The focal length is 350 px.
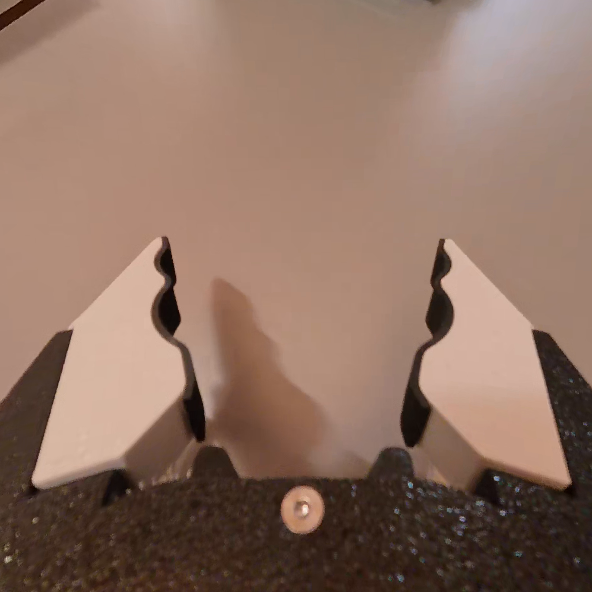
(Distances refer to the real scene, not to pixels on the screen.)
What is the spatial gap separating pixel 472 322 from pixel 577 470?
1.46 inches

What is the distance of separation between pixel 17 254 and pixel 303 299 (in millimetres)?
162

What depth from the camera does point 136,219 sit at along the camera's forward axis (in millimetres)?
199

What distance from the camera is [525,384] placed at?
0.242 feet

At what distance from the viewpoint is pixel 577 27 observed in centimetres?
23.1

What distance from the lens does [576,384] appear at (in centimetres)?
7.3

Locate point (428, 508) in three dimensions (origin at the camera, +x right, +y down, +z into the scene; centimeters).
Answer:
(1.9, 3.0, 5.2)

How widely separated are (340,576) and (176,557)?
21 mm

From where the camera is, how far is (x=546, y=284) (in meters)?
0.165

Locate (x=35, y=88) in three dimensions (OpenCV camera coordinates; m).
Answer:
(-0.191, -0.154, 0.250)

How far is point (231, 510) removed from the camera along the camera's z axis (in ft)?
0.173

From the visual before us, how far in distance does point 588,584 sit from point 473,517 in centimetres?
1.5

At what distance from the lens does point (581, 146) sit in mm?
193

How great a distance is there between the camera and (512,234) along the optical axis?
0.177m

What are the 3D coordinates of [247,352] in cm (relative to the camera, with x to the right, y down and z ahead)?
(-2.2, 2.5, 16.6)

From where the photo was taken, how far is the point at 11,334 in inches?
7.04
